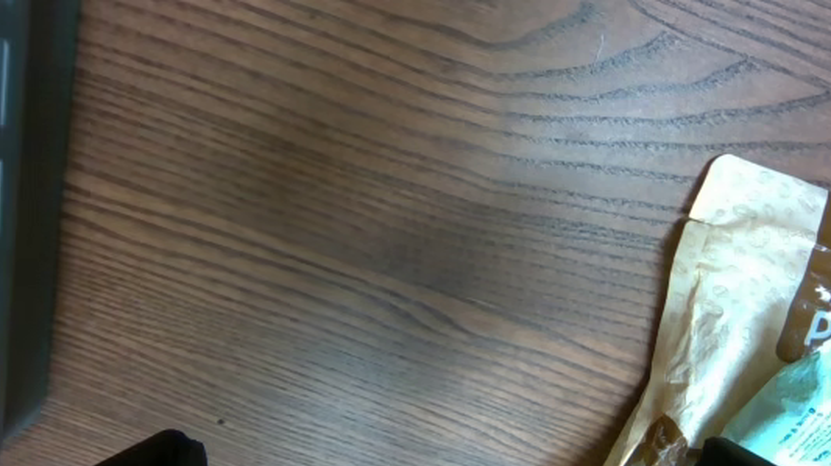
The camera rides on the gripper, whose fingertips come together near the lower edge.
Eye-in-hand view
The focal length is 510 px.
(1) Distance between end-effector fingertips and the snack bag at (802, 273)? Answer in a sentence.
Solution: It's 16.9 cm.
